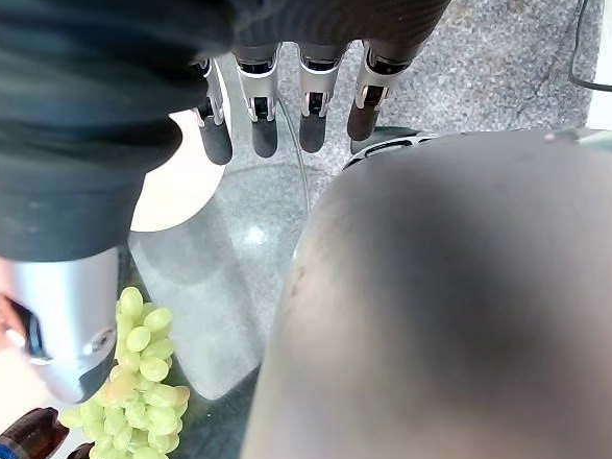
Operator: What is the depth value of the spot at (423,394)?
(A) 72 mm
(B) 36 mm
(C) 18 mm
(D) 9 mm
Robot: A
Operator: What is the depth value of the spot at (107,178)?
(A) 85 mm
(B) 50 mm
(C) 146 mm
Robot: B
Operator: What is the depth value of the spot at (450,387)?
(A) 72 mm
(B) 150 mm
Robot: A
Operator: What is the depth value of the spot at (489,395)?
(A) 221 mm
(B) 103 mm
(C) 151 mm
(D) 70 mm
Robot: D
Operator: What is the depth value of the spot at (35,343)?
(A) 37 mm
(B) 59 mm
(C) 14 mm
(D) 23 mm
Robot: B
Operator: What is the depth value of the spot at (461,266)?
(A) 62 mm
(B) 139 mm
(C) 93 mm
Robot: C
